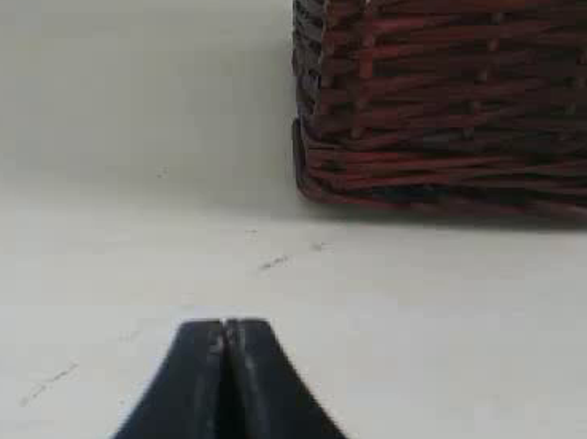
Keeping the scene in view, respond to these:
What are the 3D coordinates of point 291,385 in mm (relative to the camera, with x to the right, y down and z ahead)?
(0, 20, 96)

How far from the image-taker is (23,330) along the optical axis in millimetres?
345

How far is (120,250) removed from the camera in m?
0.39

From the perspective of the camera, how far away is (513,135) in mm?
396

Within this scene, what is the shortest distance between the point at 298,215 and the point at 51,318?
135 mm

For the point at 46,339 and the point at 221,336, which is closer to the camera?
the point at 221,336

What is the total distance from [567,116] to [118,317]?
0.23 metres

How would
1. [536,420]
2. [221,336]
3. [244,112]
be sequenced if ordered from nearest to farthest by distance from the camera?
[221,336] < [536,420] < [244,112]

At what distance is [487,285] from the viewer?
0.37 metres

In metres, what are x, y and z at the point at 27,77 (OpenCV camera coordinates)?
(-0.184, -0.098, 0.524)

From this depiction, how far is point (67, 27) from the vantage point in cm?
58.3

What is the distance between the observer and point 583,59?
373 millimetres

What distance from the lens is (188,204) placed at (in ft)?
1.37

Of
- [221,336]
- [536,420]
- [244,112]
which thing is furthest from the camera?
[244,112]

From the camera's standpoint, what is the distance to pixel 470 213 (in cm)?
40.8

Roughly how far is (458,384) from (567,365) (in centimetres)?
4.6

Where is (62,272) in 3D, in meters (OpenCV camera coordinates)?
(-0.112, 0.026, 0.374)

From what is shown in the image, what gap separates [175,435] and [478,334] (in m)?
0.28

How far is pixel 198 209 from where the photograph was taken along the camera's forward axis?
1.354ft

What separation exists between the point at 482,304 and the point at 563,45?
0.406 feet

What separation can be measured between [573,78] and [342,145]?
110 millimetres

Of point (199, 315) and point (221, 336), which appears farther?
point (199, 315)
